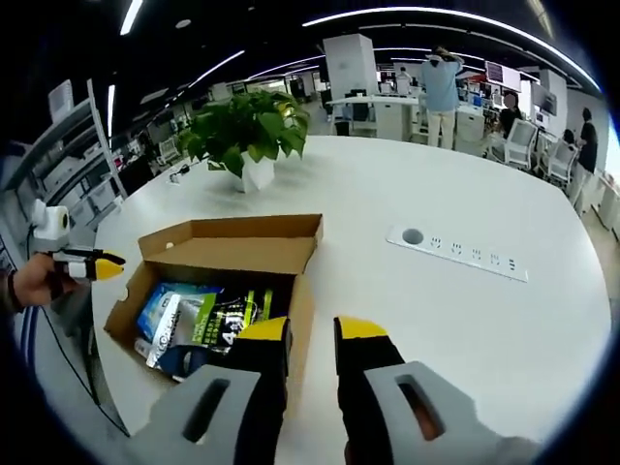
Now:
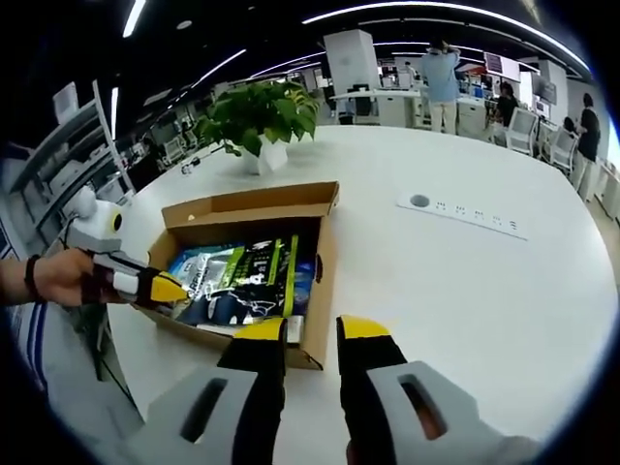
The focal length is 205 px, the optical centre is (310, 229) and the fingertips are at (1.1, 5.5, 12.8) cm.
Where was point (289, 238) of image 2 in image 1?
[262, 294]
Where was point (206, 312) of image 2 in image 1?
[182, 365]
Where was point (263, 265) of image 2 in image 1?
[235, 323]
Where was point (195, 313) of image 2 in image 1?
[170, 363]
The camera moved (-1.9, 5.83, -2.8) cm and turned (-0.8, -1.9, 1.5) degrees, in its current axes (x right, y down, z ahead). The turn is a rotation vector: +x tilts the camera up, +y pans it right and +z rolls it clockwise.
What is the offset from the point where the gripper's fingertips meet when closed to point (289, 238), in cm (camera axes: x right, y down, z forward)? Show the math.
Match in image 1: (262, 294)
Lens distortion: small
Corrected for the turn = (262, 294) rotated by (0.8, 1.9, -1.5) degrees = (271, 292)
Parallax in y = 292 - 238 = 54 px
Pixels from centre = 292 - 229 = 63 px
Depth = (focal length · move down - pixels from centre · move ahead) / parallax = (205 · 5.83 - 63 · (-2.8)) / 54 = (1195.15 - (-176.4)) / 54 = 1371.55 / 54 = 25.4 cm
Right of the camera = (x - centre x) · depth / focal length = (289 - 310) · 25.4 / 205 = -2.6 cm
Down from the camera = (y - centre y) · depth / focal length = (238 - 229) · 25.4 / 205 = 1.1 cm
From the fingertips = (right, down, depth) - fingertips = (-2.6, 1.1, 25.4) - (1.1, 5.5, 12.8) = (-3.7, -4.4, 12.6) cm
Would the fingertips close on that exact spot? no
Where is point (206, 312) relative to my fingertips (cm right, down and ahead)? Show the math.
Match in image 1: (182, 365)
Lens distortion: too large to triangulate
Estimated depth ≈ 18.2 cm
Right of the camera ≈ -10.9 cm
Down from the camera ≈ 8.7 cm
From the fingertips = (right, down, depth) - fingertips = (-10.9, 8.7, 18.2) - (1.1, 5.5, 12.8) = (-12.0, 3.2, 5.4) cm
Would the fingertips close on that exact spot? no
